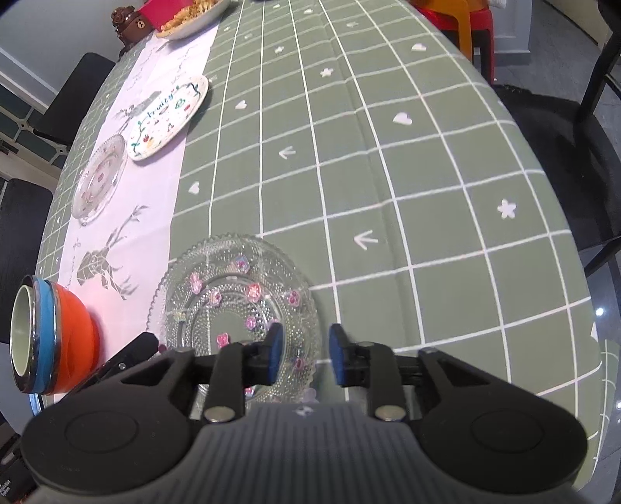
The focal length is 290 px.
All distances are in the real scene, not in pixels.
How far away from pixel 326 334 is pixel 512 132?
20.2 cm

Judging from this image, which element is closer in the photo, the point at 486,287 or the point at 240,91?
the point at 486,287

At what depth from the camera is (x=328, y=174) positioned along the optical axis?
209mm

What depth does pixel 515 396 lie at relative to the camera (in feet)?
0.176

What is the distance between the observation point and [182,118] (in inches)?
12.10

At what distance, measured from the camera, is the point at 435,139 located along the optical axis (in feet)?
0.605

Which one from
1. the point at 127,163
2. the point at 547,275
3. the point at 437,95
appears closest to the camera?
the point at 547,275

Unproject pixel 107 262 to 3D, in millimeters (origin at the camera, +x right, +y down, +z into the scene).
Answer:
(-236, 1, 286)

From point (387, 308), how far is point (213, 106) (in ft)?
0.971

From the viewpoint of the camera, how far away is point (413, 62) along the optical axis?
213mm

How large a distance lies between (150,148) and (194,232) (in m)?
0.172

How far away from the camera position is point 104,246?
0.982ft

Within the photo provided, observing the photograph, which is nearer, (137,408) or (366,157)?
(137,408)

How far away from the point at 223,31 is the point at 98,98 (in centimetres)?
48.2

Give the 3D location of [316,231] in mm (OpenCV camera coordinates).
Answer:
(7, -21, 199)

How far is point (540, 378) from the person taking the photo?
11.9 cm

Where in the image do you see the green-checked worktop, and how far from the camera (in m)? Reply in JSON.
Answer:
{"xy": [408, 174], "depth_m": 0.186}

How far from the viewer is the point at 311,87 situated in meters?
0.248
